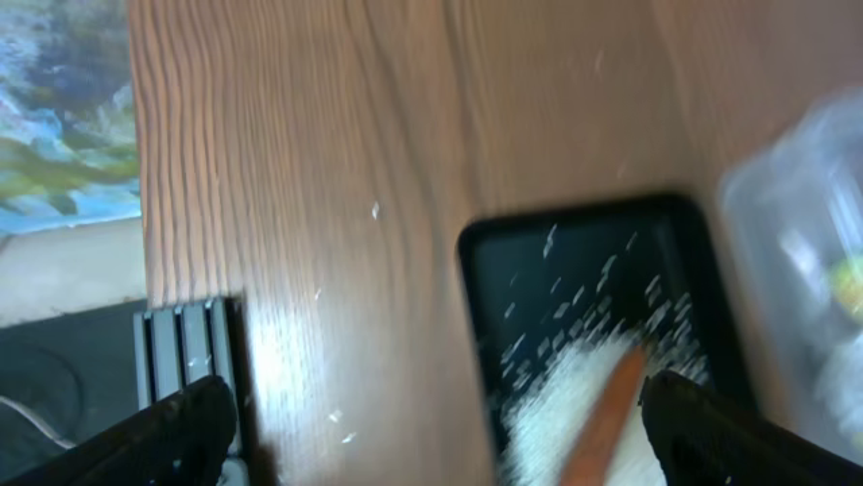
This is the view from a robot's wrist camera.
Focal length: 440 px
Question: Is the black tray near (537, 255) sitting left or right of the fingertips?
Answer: right

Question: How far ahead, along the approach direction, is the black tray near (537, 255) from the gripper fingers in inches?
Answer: 9.0

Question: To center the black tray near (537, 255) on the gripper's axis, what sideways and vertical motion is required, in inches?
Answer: right by 3.1, then down by 3.3

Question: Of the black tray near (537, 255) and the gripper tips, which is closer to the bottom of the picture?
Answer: the gripper tips

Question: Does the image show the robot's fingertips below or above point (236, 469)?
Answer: above

